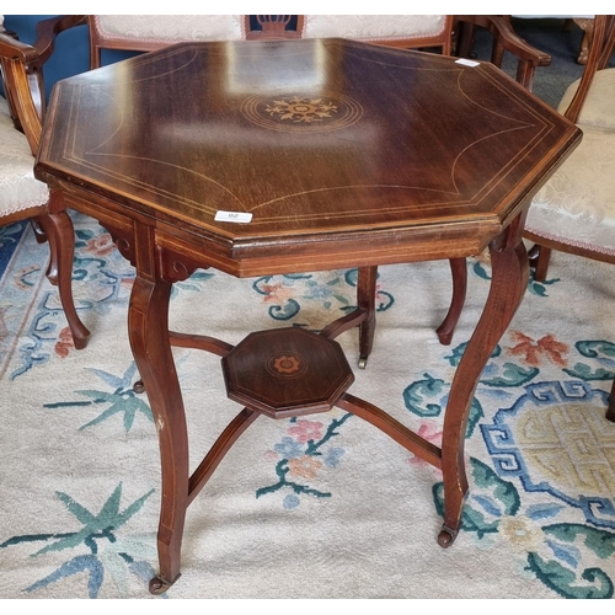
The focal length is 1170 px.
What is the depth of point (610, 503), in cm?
205.8
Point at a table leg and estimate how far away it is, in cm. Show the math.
Position in the image: (475, 365)
Edge pixels: (438, 543), (522, 215)
Size in pixels = √((522 - 438)² + (543 - 215)²) = 339 px
Real size ≈ 52.0 cm
Depth = focal length × real size / size in pixels = 1170 × 52.0 / 339 = 179.5 cm
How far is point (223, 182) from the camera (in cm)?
165.6
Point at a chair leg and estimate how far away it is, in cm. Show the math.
Position in the image: (64, 268)
Edge pixels: (53, 214), (79, 348)
Size in pixels = √((79 - 53)² + (348 - 214)²) = 136 px
Real size ≈ 26.7 cm
Depth = focal length × real size / size in pixels = 1170 × 26.7 / 136 = 229.7 cm
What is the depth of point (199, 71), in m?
2.059
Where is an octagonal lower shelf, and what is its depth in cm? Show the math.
Position in the image: (287, 373)
Edge pixels: (223, 370), (352, 373)
Size in pixels = √((352 - 223)² + (373 - 370)²) = 129 px
Real size ≈ 22.8 cm
Depth = focal length × real size / size in pixels = 1170 × 22.8 / 129 = 206.8 cm
